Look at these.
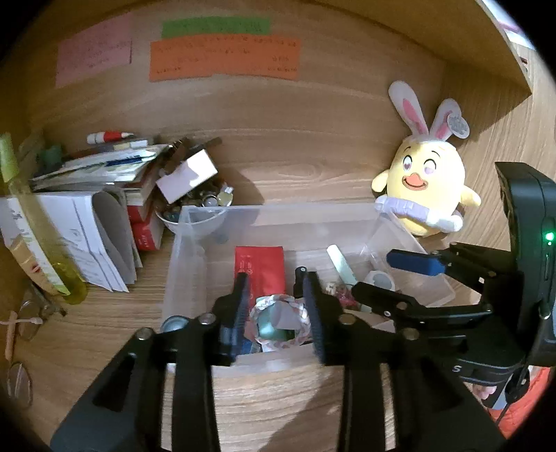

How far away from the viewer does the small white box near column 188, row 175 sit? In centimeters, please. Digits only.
23.1
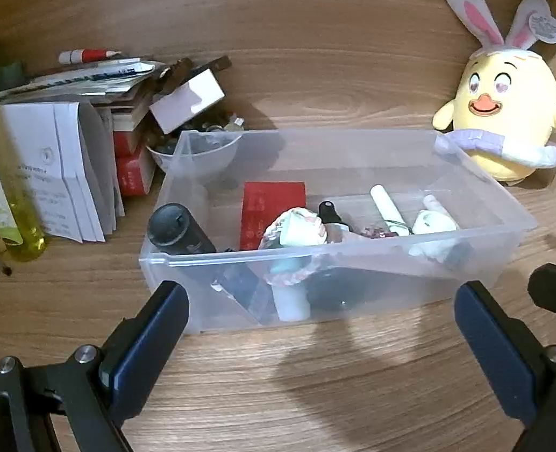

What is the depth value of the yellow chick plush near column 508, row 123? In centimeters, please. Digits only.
29.2
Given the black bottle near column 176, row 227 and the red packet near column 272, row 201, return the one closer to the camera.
black bottle
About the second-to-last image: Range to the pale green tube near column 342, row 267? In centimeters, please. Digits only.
25.5
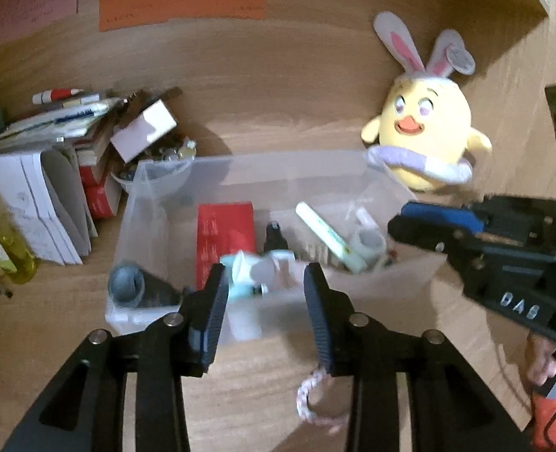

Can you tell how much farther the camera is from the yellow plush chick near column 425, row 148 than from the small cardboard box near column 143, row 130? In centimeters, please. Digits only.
5.9
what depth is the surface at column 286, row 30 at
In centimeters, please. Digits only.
26.4
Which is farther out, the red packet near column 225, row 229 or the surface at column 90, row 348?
red packet near column 225, row 229
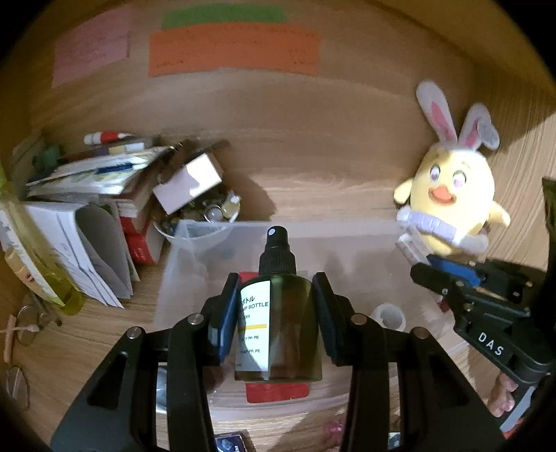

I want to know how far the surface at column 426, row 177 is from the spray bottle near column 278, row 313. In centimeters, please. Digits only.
31.8
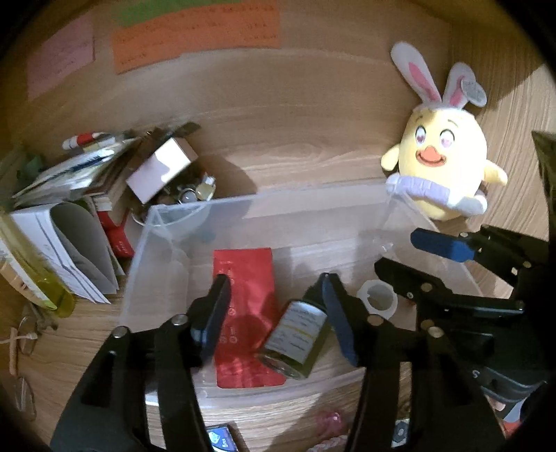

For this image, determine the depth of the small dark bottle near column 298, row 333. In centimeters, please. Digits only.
12.4
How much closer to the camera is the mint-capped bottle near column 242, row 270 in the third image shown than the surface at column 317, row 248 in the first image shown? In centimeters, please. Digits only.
12.9
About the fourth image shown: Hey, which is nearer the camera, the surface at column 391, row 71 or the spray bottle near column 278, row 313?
spray bottle near column 278, row 313
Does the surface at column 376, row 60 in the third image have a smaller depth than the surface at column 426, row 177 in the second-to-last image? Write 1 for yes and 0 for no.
0
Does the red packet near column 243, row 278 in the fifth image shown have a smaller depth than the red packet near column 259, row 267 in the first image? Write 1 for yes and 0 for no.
1
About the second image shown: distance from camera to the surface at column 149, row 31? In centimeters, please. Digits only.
31.0
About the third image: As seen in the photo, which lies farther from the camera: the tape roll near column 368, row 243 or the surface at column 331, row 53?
surface at column 331, row 53
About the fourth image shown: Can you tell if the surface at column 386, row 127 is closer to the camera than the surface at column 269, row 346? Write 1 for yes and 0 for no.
0
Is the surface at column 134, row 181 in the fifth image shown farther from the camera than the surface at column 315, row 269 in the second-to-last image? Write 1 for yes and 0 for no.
0
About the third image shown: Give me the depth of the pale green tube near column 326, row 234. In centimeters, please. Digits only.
25.6
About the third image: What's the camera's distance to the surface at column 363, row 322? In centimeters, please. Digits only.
7.7
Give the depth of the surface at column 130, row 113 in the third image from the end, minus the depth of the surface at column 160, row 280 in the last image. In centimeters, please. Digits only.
5.4
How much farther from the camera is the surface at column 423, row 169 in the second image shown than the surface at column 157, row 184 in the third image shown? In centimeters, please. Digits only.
9.0
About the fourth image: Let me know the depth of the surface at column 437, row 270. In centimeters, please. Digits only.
12.7
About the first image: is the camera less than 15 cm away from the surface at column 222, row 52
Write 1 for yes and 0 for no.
0
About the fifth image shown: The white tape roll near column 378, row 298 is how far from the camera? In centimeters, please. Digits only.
17.4
